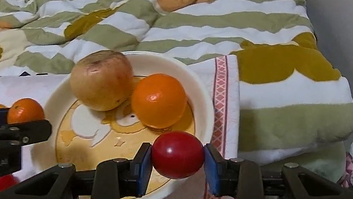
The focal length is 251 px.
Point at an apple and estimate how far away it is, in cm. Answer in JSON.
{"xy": [102, 79], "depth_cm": 24.7}
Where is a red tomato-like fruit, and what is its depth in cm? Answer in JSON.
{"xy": [178, 154], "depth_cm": 13.0}
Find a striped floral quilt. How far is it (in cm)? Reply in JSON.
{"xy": [159, 17], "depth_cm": 76.1}
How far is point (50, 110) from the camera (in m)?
0.273
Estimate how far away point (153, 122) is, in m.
0.248
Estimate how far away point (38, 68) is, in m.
0.654
